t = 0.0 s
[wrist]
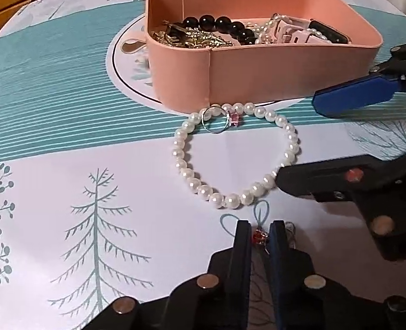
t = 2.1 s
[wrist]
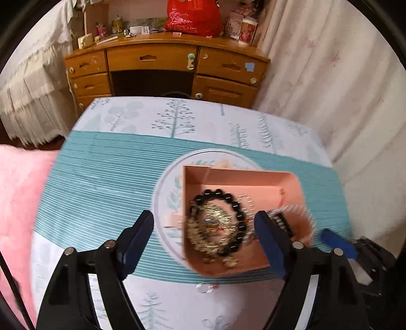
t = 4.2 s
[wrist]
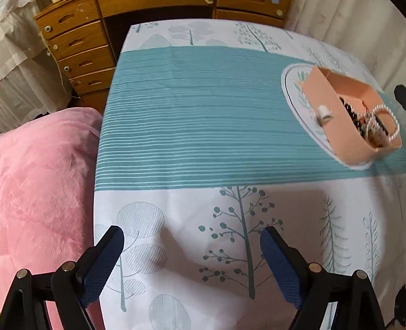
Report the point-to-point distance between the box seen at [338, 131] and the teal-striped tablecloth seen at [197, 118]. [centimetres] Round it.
17 centimeters
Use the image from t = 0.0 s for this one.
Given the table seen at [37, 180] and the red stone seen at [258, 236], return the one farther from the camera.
the table
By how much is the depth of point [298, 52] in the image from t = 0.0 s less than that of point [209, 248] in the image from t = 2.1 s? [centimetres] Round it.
2 centimeters
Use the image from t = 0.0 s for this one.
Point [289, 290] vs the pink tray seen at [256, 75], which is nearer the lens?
point [289, 290]
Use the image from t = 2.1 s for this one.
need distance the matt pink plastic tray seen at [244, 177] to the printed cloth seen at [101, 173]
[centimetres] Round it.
23 centimeters
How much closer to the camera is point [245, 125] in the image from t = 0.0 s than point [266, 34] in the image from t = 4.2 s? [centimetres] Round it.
13 centimeters
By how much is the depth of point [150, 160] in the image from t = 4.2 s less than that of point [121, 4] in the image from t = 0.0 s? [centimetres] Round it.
11 centimeters
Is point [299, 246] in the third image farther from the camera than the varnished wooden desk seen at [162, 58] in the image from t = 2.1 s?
no
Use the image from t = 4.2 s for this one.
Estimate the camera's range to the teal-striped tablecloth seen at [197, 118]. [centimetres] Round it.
20 centimeters
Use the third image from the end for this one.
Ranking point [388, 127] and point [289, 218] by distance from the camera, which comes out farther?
point [388, 127]
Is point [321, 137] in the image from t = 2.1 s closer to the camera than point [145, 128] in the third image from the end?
no
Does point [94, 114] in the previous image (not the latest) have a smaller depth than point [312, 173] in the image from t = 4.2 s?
no
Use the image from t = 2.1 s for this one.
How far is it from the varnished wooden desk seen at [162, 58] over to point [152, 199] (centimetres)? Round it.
72 centimeters
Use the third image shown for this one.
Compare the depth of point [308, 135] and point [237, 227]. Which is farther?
point [308, 135]
